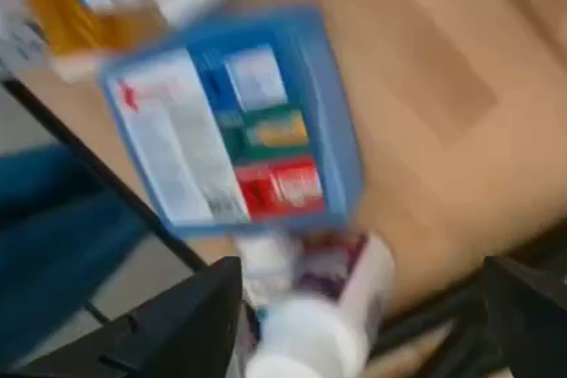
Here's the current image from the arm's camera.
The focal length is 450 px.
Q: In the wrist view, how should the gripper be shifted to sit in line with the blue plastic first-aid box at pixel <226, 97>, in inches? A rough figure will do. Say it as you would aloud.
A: three inches to the left, one inch up
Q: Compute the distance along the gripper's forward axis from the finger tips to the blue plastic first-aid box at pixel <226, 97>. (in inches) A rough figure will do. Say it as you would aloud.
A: seven inches
